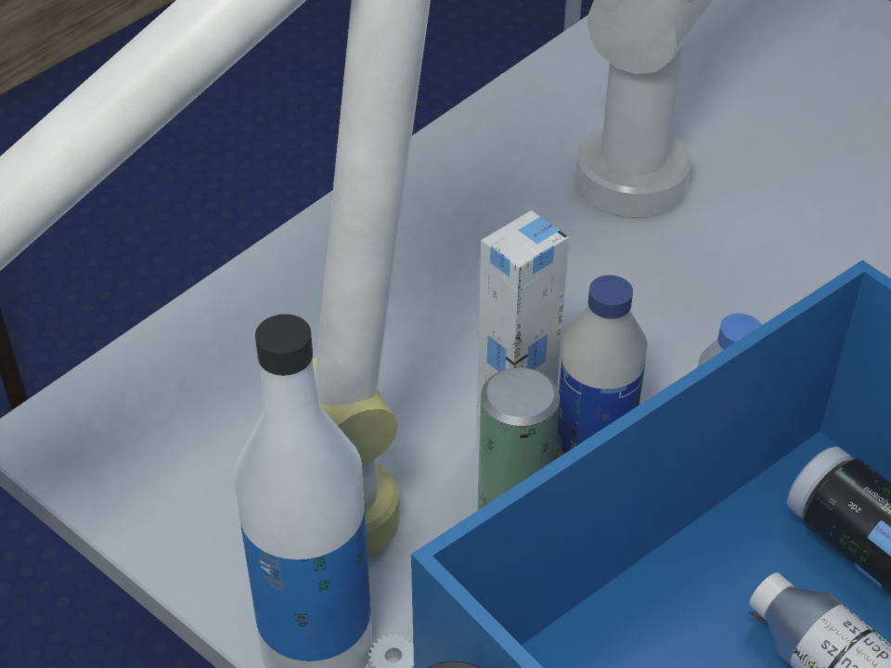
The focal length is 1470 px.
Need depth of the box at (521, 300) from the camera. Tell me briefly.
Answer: It's 984mm away.
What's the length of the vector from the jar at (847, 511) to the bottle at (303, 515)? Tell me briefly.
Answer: Around 397mm, point to point.
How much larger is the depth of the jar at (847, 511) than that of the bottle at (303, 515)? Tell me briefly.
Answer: Something like 170mm.
